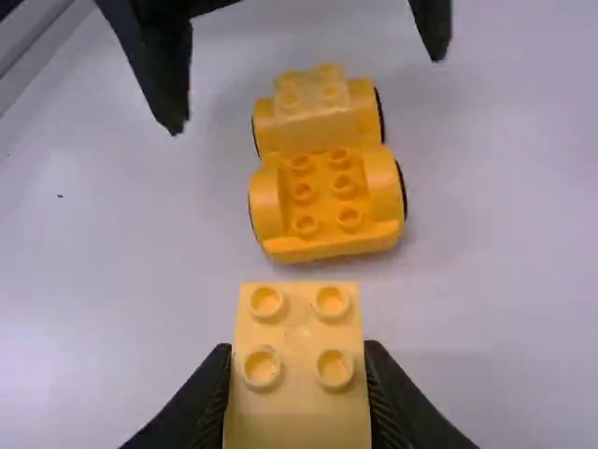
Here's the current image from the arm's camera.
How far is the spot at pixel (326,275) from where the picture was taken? approx. 14.9 cm
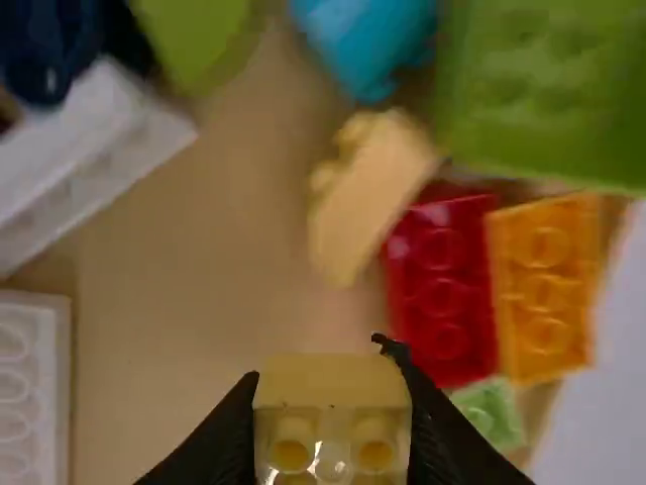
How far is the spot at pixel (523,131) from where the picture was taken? approx. 10.2 cm
